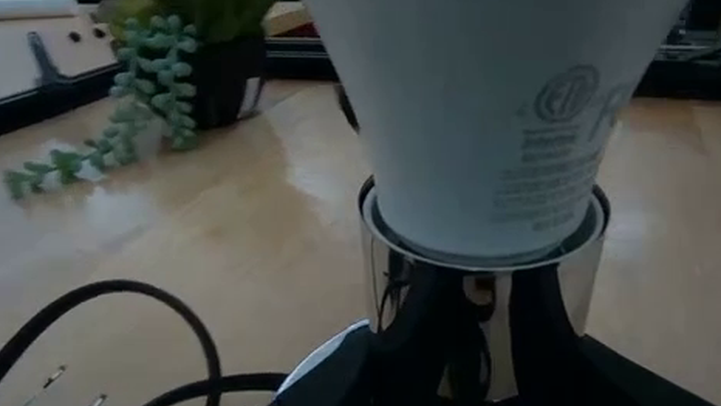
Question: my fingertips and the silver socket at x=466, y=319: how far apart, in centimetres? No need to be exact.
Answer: 3 cm

